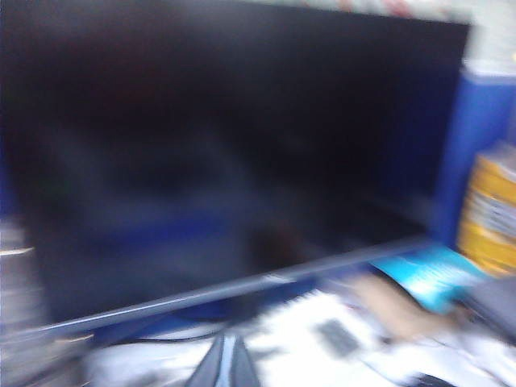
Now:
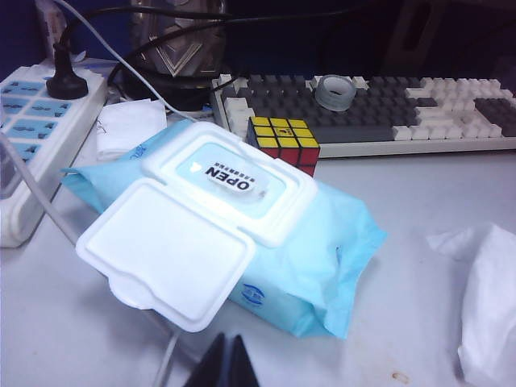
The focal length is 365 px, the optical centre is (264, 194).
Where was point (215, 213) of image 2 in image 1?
out of view
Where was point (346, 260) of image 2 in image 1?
out of view
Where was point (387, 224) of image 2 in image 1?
out of view
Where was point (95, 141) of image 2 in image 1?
out of view
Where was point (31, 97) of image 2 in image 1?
out of view
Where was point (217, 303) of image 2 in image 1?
out of view
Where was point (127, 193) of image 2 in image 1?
out of view
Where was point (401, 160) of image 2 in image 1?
out of view
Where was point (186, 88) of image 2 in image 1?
out of view
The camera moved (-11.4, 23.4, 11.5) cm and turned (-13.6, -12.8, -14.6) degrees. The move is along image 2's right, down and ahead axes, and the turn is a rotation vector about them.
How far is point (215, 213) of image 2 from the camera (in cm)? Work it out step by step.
Same point in image 1: out of view, so can't triangulate
Estimated depth ≈ 23.9 cm
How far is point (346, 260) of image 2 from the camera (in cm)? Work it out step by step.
Same point in image 1: out of view, so can't triangulate
Estimated depth ≈ 26.1 cm
